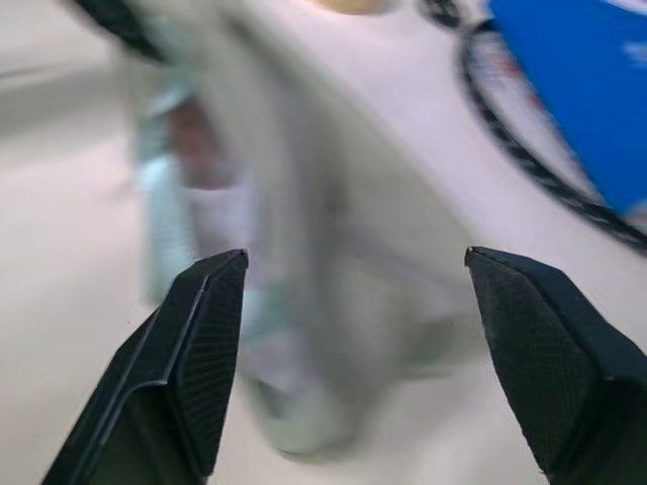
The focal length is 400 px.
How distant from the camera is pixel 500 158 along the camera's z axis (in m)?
0.403

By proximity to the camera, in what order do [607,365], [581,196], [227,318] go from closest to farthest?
[607,365] < [227,318] < [581,196]

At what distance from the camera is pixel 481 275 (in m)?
0.095

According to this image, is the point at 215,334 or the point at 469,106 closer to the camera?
the point at 215,334

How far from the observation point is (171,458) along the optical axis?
0.204 feet

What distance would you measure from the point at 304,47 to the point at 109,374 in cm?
40.4

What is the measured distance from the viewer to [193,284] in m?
0.075

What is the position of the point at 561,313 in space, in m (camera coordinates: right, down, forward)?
(0.040, 0.012, 0.066)

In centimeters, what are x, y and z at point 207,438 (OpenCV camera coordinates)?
(-1.9, 3.4, 6.9)

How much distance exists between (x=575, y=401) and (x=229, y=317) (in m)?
0.063

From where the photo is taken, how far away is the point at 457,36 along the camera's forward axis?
1.602 feet

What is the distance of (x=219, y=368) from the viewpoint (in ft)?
0.248

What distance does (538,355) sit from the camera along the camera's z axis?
7.0cm

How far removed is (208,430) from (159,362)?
19mm

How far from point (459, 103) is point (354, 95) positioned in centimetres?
12.1

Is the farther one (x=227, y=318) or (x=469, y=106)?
(x=469, y=106)

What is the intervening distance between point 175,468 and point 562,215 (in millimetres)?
418

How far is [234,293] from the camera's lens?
0.087 metres

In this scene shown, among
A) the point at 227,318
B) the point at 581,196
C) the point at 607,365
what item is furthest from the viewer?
the point at 581,196

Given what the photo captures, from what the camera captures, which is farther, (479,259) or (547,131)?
(547,131)

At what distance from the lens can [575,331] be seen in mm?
62

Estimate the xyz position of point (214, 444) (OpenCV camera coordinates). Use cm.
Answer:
(-1.9, 3.7, 7.3)
